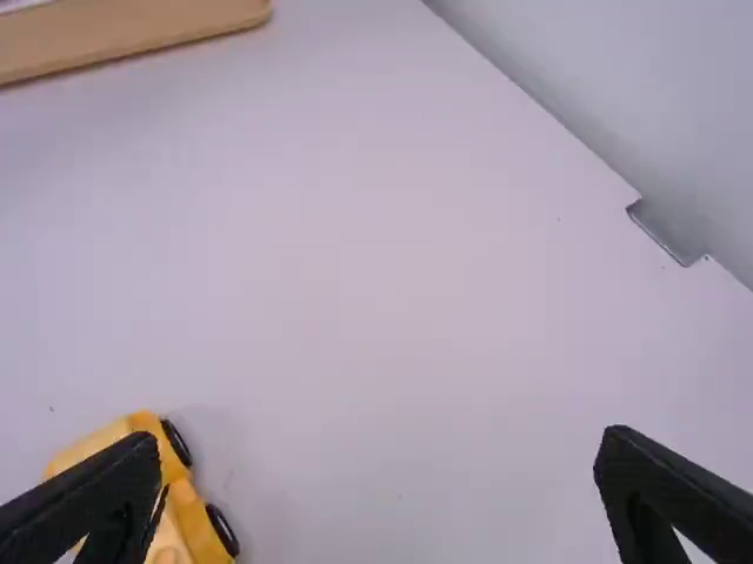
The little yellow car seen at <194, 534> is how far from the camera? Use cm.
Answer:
19.5 cm.
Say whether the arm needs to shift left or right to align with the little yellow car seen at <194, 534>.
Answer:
Left.
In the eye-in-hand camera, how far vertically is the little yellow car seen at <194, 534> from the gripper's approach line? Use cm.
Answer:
Down: 10.7 cm.
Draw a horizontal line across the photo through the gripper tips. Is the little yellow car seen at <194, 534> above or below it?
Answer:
Below.
